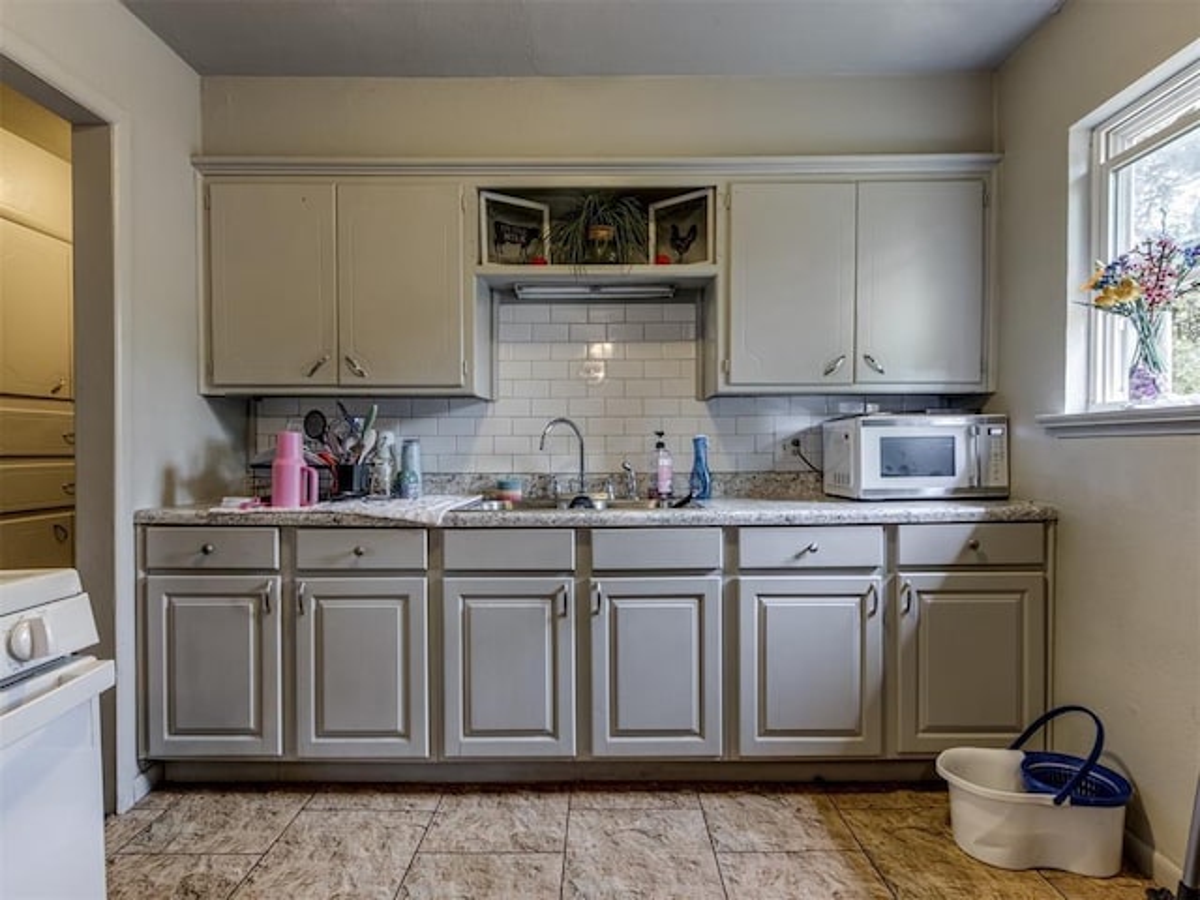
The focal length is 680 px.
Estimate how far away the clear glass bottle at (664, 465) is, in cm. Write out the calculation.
Edge pixels: (663, 430), (662, 501)
Physical size ≈ 28.7 cm
Size in pixels = √((663 − 662)² + (501 − 430)²) = 71 px
Depth = focal length × physical size ÷ size in pixels = 680 × 28.7 ÷ 71 = 274.9 cm
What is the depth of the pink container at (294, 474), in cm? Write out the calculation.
Edge pixels: (296, 431), (293, 509)
Physical size ≈ 26.8 cm
Size in pixels = √((296 − 293)² + (509 − 431)²) = 78 px
Depth = focal length × physical size ÷ size in pixels = 680 × 26.8 ÷ 78 = 233.6 cm
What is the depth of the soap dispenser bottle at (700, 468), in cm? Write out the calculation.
Edge pixels: (700, 434), (700, 502)
Physical size ≈ 27.3 cm
Size in pixels = 502 − 434 = 68 px
Depth = focal length × physical size ÷ size in pixels = 680 × 27.3 ÷ 68 = 273.0 cm
